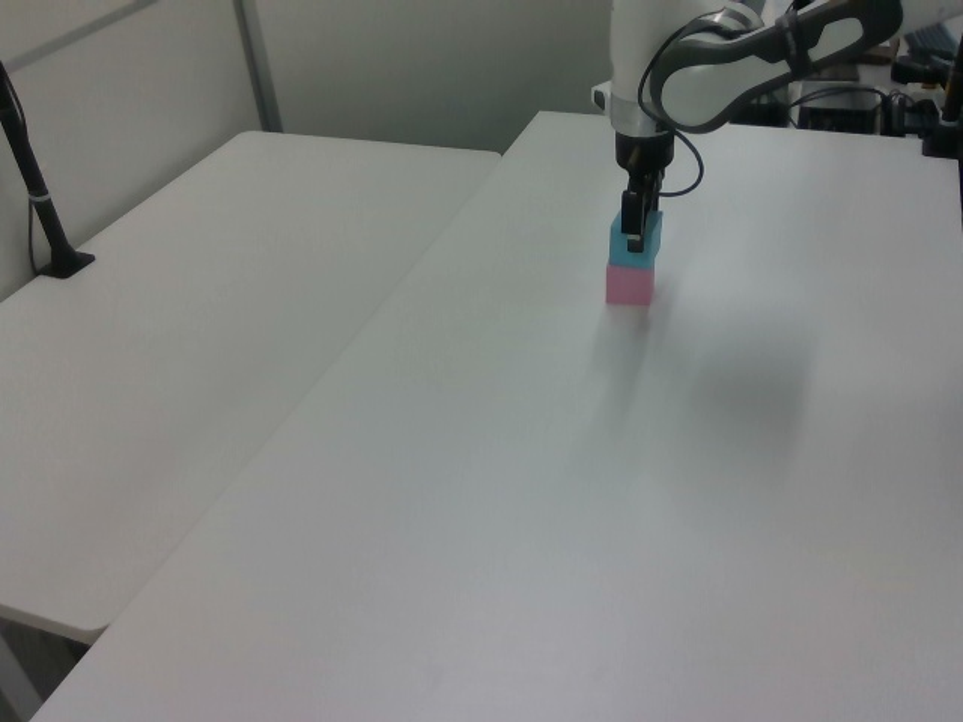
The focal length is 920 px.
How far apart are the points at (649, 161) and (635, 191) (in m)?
0.041
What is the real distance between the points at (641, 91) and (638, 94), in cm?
0.5
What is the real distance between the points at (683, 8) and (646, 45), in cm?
5.6
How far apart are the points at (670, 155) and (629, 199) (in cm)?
7.6
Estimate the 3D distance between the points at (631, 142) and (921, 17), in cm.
35.9
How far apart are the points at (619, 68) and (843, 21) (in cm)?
27.6
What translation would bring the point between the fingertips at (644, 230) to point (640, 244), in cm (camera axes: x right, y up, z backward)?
-1.5, -2.5, 5.0
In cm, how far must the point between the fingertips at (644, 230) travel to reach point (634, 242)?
5.9
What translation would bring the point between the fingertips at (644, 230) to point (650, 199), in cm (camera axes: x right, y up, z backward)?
-0.6, 3.1, 7.6
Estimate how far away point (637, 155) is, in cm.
116.5
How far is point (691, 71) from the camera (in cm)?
97.0
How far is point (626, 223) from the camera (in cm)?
119.6
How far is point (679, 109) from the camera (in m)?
0.994
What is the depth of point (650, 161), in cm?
116.8
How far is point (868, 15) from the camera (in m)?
0.888
